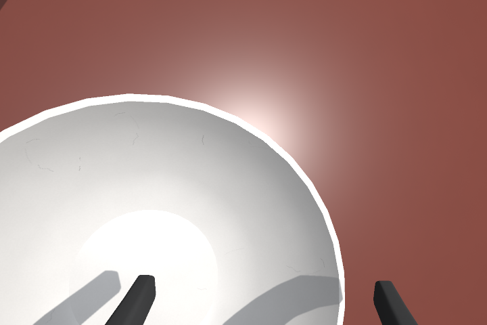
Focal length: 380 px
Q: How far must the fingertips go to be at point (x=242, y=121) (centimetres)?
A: roughly 7.2 centimetres
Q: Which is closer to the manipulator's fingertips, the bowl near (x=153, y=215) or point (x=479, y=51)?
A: The bowl is nearest.
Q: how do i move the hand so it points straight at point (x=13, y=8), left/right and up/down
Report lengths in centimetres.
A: That's 12.6 centimetres left and 11.3 centimetres up.
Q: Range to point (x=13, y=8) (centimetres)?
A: It's 19.1 centimetres away.
